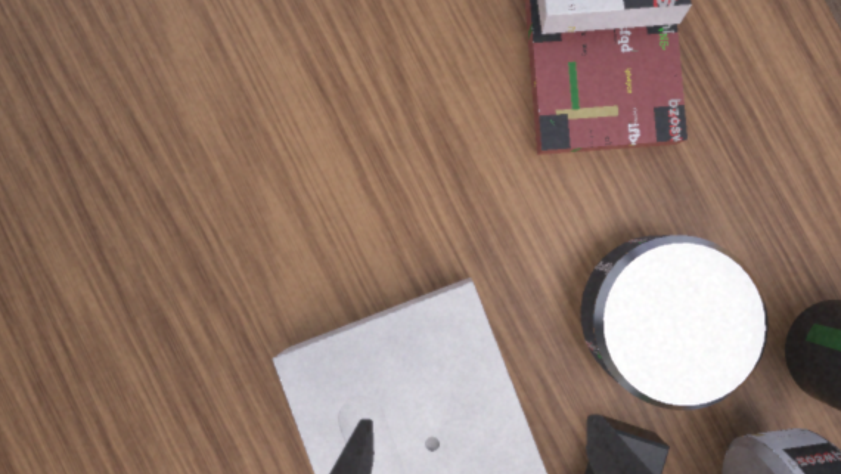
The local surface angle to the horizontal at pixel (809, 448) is 79 deg.
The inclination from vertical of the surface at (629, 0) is 78 deg.
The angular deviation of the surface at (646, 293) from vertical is 90 deg.
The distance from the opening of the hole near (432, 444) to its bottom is 0.4 centimeters.
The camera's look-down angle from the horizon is 87 deg.
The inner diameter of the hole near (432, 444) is 0.7 centimeters.
